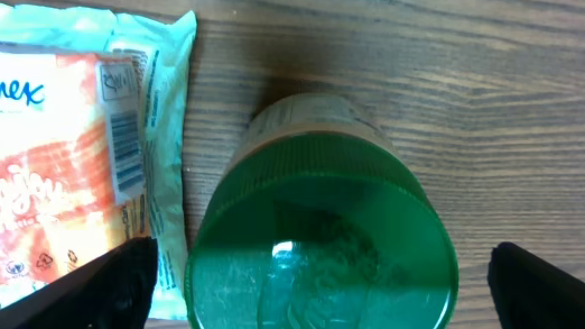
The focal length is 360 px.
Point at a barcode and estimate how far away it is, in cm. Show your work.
Pixel: (123, 120)
Endpoints: (122, 112), (130, 187)
Span in the image = √((130 - 122)² + (187 - 112)²) = 75 px
True span ≈ 2.5 cm
Depth = focal length · true span / span in the image = 360 · 2.5 / 75 = 12.0 cm
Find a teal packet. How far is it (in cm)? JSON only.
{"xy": [74, 29], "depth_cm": 13.5}
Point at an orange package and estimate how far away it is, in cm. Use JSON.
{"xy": [56, 181], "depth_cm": 10.8}
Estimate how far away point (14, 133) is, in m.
0.104
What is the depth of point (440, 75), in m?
0.158
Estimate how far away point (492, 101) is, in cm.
16.2
